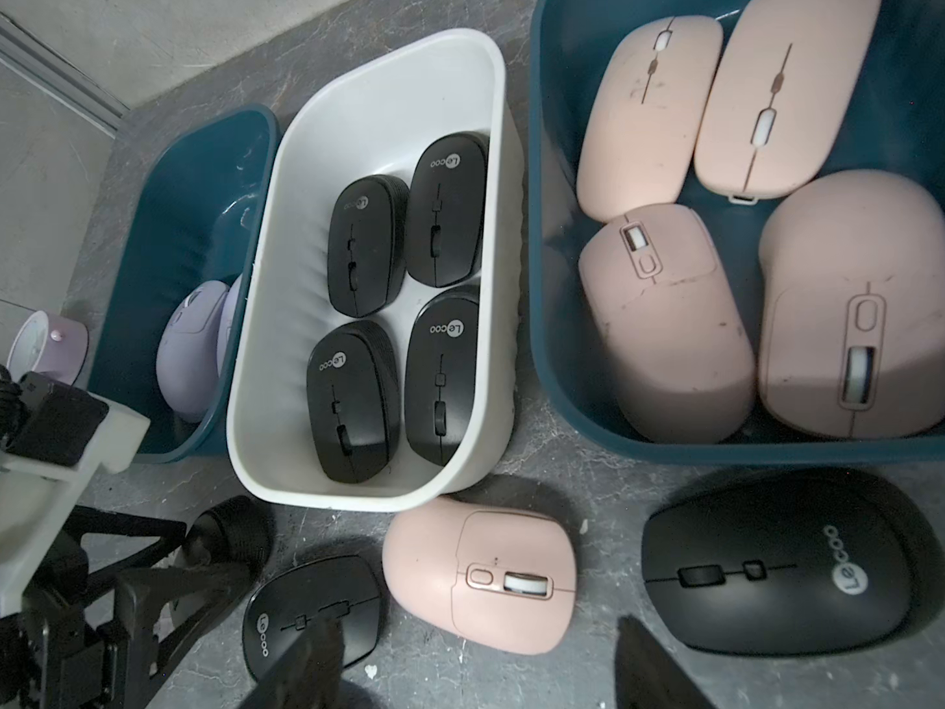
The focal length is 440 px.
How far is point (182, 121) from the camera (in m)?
0.51
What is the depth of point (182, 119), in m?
0.51
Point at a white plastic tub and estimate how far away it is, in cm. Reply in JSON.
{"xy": [428, 91], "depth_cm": 26.7}
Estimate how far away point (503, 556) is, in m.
0.20
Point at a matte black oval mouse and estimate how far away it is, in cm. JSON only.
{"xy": [779, 562], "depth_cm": 15.6}
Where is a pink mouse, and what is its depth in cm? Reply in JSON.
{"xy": [480, 571], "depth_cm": 19.7}
